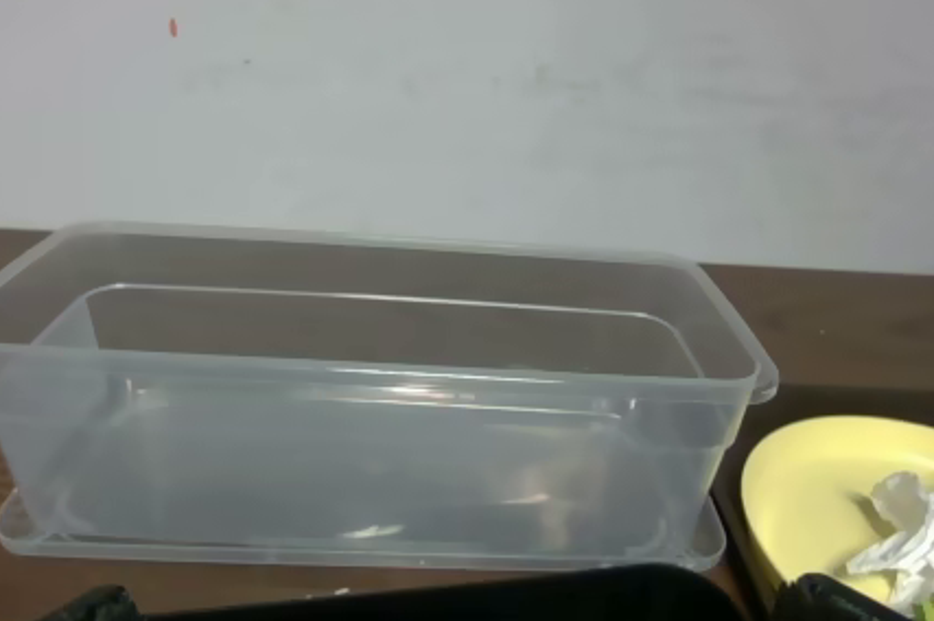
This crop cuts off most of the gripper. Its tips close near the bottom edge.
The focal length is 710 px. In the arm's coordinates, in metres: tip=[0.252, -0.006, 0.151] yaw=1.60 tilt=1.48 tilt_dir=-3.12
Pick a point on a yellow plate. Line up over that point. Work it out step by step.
Yellow plate: pixel (814, 466)
Spot straight below the gripper: below the picture
Offset right in the picture ≈ 0.202 m
Offset up in the picture ≈ 0.225 m
Picture right, in the arm's axes = (cos(yaw), sin(yaw)) = (cos(1.60), sin(1.60)) = (-0.029, 1.000)
Picture up, in the arm's axes = (-sin(yaw), cos(yaw)) = (-1.000, -0.029)
Move = offset right × picture right + offset up × picture up = 0.202 × (-0.029, 1.000) + 0.225 × (-1.000, -0.029) = (-0.231, 0.195) m
Target = tip + move = (0.252, -0.006) + (-0.231, 0.195) = (0.021, 0.189) m
Length of the move = √((-0.231)² + 0.195²) = 0.302 m
Lined up before moving (within 0.02 m)? 0.302 ≥ 0.02, so no
